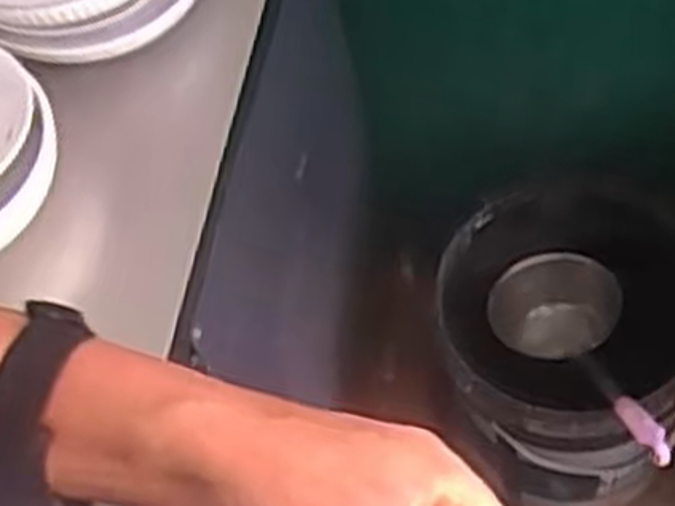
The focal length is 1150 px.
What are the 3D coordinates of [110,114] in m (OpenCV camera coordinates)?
(-0.173, -0.108, 0.980)

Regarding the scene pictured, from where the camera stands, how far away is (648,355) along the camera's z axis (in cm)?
148.2

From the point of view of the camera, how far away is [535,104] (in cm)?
131.2

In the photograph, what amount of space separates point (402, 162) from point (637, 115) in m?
0.370

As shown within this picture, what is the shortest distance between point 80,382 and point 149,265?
53.0cm

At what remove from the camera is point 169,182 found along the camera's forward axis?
0.985 metres

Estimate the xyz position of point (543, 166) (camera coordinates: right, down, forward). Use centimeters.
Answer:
(24.7, -10.5, 138.2)

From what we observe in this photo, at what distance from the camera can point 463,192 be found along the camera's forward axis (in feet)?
4.967

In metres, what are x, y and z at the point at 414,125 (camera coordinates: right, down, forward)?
(0.098, -0.158, 1.461)

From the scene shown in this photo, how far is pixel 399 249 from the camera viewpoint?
170.0 cm

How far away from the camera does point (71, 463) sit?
0.450 metres

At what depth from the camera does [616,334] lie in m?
1.489

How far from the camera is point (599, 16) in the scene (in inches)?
46.65

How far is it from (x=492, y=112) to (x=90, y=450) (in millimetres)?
984

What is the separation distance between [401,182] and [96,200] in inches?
26.04

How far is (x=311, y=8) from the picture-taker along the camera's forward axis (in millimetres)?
1180
